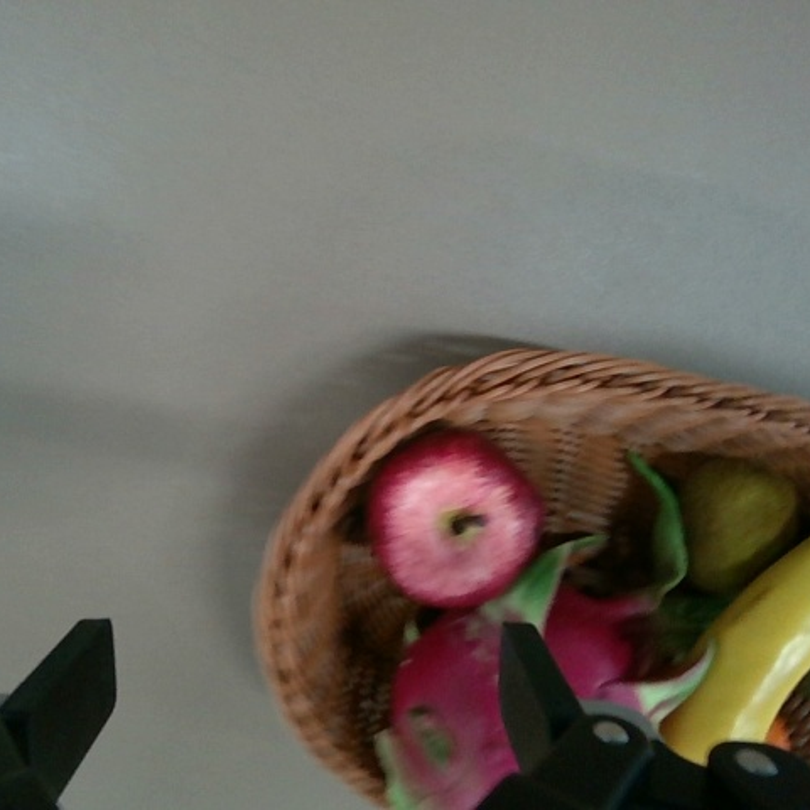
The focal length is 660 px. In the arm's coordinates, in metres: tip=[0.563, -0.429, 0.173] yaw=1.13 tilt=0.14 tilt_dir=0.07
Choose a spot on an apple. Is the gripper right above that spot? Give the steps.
Apple: pixel (453, 517)
Going straight down, the gripper lands at: (304, 508)
Error right in the image: about 0.058 m
Error up in the image: about 0.002 m
Image right, in the arm's axes = (cos(yaw), sin(yaw)) = (cos(1.13), sin(1.13)) = (0.427, 0.904)
Image up, in the arm's axes = (-sin(yaw), cos(yaw)) = (-0.904, 0.427)
Move = error right * image right + error up * image up = 0.058 * (0.427, 0.904) + 0.002 * (-0.904, 0.427) = (0.023, 0.053) m
Goal = tip + move = (0.563, -0.429) + (0.023, 0.053) = (0.586, -0.376) m
Distance to move = sqrt(0.023^2 + 0.053^2) = 0.058 m
Lined up (within 0.02 m)? 0.058 >= 0.02, so no
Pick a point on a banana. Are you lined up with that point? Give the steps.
Banana: pixel (782, 633)
Going straight down, the gripper lands at: (304, 508)
Error right in the image: about 0.201 m
Error up in the image: about -0.059 m
Image right, in the arm's axes = (cos(yaw), sin(yaw)) = (cos(1.13), sin(1.13)) = (0.427, 0.904)
Image up, in the arm's axes = (-sin(yaw), cos(yaw)) = (-0.904, 0.427)
Move = error right * image right + error up * image up = 0.201 * (0.427, 0.904) + (-0.059) * (-0.904, 0.427) = (0.139, 0.157) m
Goal = tip + move = (0.563, -0.429) + (0.139, 0.157) = (0.702, -0.272) m
Distance to move = sqrt(0.139^2 + 0.157^2) = 0.210 m
Lined up (within 0.02 m)? 0.210 >= 0.02, so no
